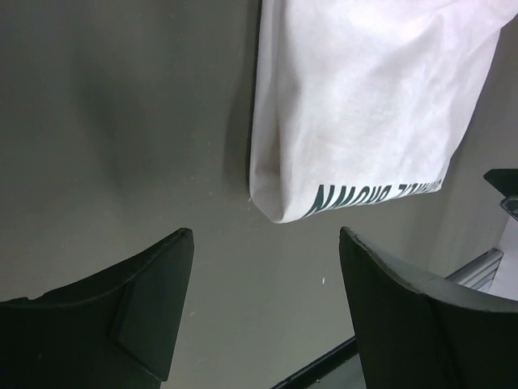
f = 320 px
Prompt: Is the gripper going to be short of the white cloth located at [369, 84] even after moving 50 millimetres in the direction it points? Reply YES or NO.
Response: YES.

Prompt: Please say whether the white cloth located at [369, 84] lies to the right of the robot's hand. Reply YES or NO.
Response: YES.

